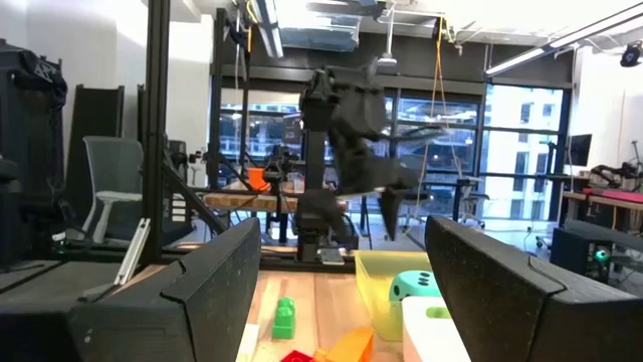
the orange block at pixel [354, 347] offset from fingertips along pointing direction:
22.6 cm.
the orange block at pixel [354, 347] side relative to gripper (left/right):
Right.
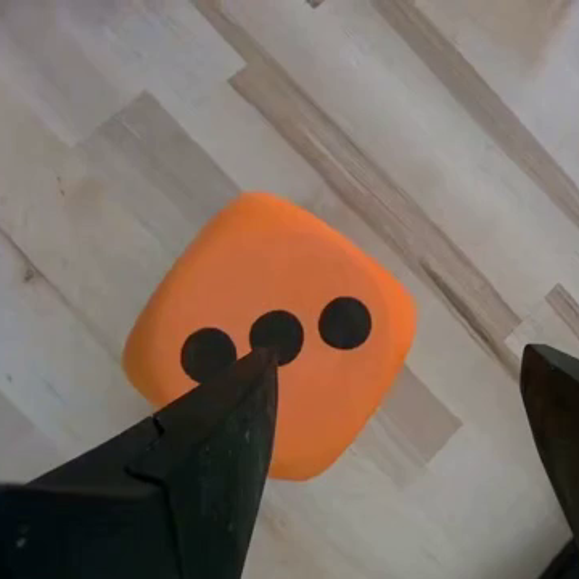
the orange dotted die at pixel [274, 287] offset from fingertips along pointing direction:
5.9 cm.
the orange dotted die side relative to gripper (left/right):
Left.
